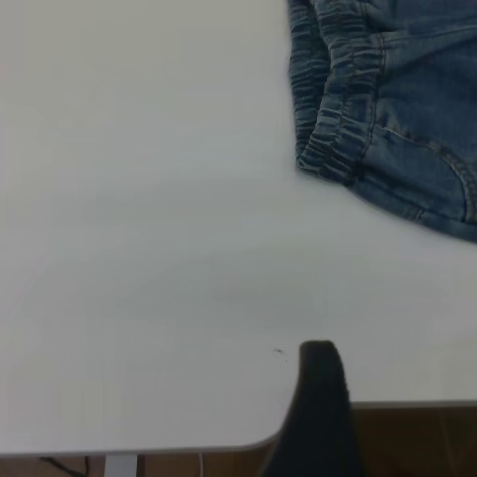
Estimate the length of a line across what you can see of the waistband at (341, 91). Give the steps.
Actual span ≈ 6.8 cm
Edge pixels: (292, 91), (376, 91)
Apparent span = 376 - 292 = 84 px
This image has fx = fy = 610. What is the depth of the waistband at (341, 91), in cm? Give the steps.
Depth = focal length × actual span / apparent span = 610 × 6.8 / 84 = 49.4 cm
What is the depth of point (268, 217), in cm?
46.9
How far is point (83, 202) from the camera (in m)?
0.485
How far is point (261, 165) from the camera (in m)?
0.494
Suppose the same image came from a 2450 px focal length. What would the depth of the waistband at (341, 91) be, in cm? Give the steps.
Depth = focal length × actual span / apparent span = 2450 × 6.8 / 84 = 198.3 cm
